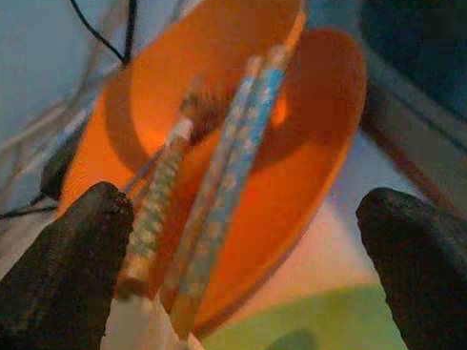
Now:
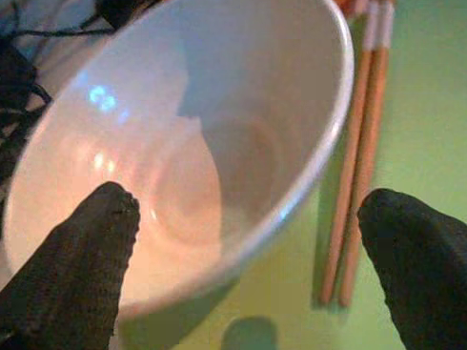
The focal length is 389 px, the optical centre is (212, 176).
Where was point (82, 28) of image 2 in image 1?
[31, 206]
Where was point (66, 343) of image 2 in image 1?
on the gripper
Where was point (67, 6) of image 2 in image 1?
[18, 181]
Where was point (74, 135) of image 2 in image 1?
out of view
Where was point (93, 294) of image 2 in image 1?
on the gripper
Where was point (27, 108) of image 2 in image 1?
out of view
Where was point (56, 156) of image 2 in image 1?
out of view
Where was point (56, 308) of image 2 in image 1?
on the gripper
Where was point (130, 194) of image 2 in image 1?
on the gripper
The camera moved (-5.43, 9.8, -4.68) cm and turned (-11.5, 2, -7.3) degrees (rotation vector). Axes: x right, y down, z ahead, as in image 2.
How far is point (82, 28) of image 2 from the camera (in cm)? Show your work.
Match in image 1: (31, 206)
Lens distortion: small
Corrected for the turn = (31, 206) rotated by (11.5, -2, 7.3) degrees = (15, 103)
Shift in y = 103 - 28 = 75 px
Pixels from centre = 103 - 176 = -73 px
Depth = (focal length * move down - pixels from centre * move ahead) / shift = (389 * 9.8 - (-73) * (-4.68)) / 75 = (3812.2 - 341.64) / 75 = 3470.56 / 75 = 46.3 cm
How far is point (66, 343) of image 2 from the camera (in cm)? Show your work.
Match in image 1: it moves with the camera, so can't triangulate
Depth by eye ~ 6.4 cm
